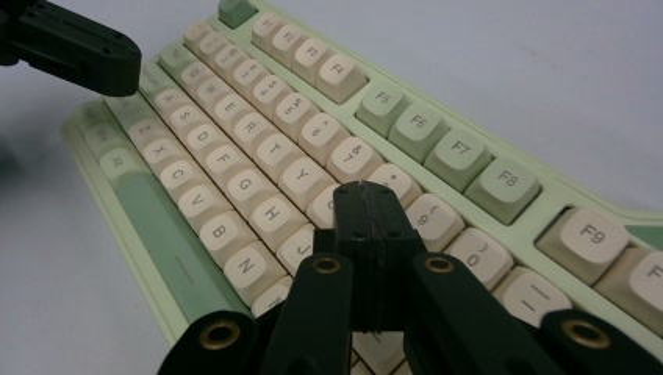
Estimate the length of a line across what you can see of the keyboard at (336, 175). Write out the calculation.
Actual size ≈ 21.9 cm
Edges: (80, 166), (575, 185)
Size in the image = √((575 − 80)² + (185 − 166)²) = 495 px
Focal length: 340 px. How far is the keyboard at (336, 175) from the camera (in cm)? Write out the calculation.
Distance from the camera = focal length × actual size / size in the image = 340 × 21.9 / 495 = 15.0 cm
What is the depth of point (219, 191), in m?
0.14
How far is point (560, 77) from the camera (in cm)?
17.8
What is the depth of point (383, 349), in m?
0.09
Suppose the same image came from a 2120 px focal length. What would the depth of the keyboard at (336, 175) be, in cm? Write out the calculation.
Distance from the camera = focal length × actual size / size in the image = 2120 × 21.9 / 495 = 93.8 cm
